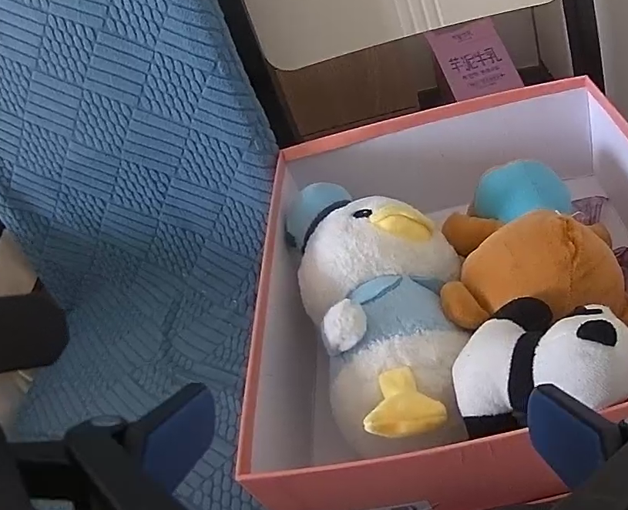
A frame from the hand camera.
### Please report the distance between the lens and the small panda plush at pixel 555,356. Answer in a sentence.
The estimated depth of the small panda plush at pixel 555,356 from the camera is 10.1 inches.

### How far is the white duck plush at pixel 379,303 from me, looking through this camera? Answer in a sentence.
The depth of the white duck plush at pixel 379,303 is 14.2 inches.

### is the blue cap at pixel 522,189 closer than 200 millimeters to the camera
No

